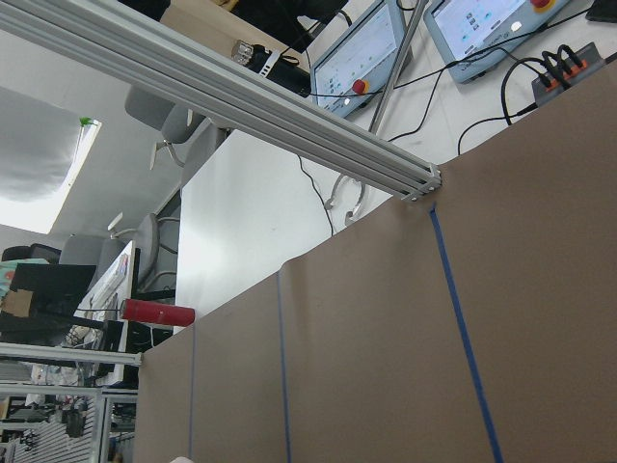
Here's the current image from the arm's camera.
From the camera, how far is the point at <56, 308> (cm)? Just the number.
211.2
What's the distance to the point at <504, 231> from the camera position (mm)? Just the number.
557
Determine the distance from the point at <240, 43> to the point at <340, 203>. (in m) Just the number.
0.485
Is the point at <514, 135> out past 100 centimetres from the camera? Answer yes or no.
No
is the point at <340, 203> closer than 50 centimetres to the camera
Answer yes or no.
No
